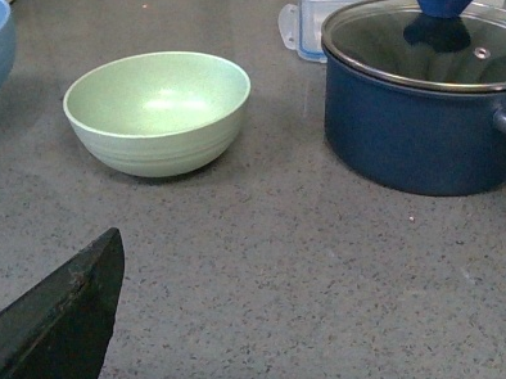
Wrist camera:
Question: Could you work out how far sideways the hand needs to shift to line up with the green bowl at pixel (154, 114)?
Answer: left by 114 millimetres

Question: How far is it, along the gripper's heading, from the fingertips to the green bowl?
Answer: 297 millimetres

